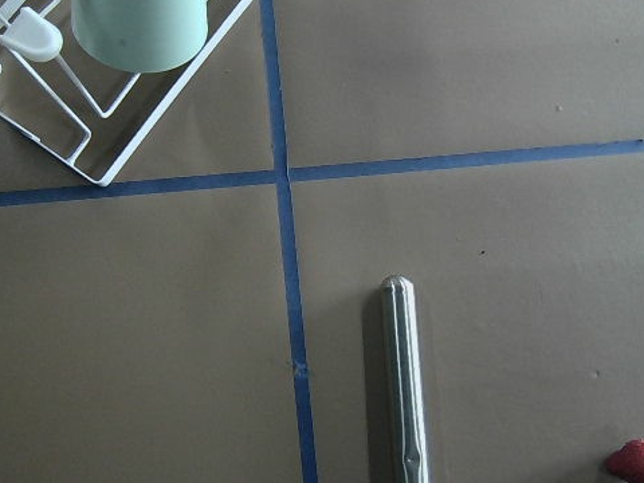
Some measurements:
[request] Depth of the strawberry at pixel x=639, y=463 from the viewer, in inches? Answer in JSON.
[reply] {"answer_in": 16}
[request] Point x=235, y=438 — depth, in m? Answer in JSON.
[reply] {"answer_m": 0.41}
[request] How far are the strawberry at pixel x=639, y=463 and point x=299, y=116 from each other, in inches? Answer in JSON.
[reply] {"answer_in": 13}
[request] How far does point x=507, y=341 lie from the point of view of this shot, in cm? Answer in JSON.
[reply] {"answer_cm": 43}
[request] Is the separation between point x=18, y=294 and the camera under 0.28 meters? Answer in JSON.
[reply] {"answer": false}
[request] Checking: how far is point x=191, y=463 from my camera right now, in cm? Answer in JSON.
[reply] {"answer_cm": 41}
